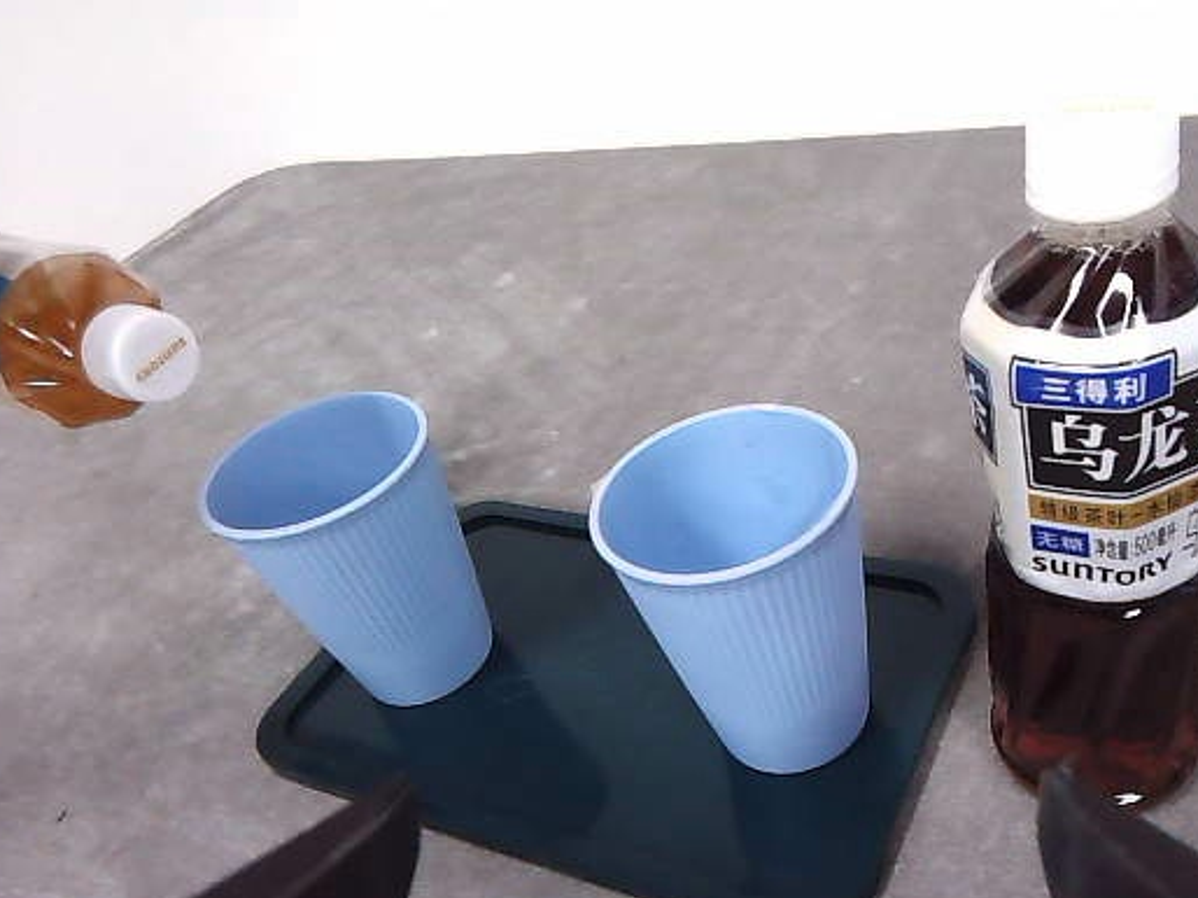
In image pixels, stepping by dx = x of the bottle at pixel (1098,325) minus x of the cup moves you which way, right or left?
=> right
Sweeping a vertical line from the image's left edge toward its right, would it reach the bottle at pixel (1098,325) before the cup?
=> no
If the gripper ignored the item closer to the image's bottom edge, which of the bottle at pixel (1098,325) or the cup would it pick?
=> the bottle
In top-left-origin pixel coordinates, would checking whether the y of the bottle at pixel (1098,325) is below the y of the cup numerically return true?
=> yes
